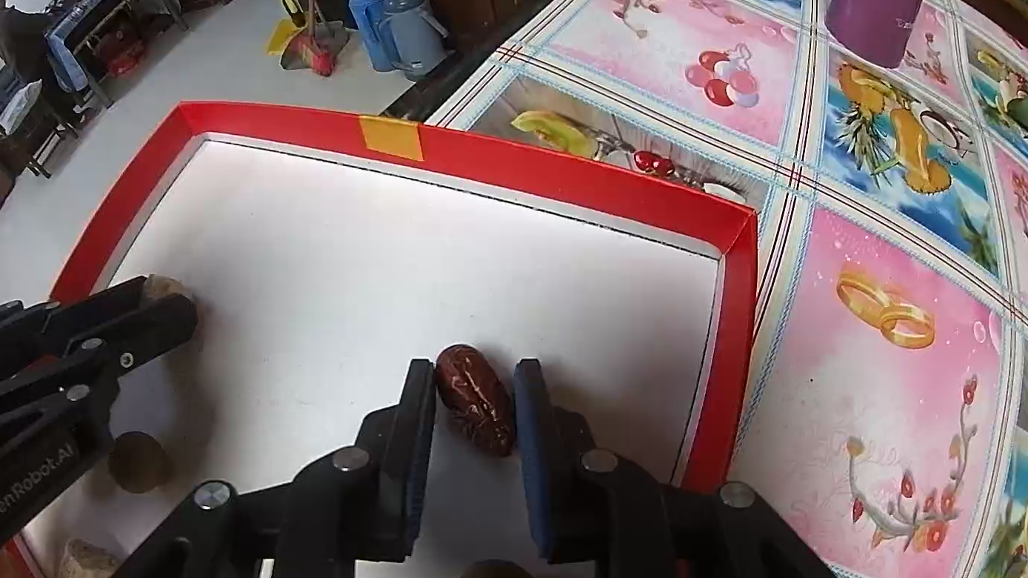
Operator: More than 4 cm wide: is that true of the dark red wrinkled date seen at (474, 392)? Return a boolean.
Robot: False
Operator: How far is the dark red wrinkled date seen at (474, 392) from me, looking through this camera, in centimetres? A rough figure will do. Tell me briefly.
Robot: 12 cm or so.
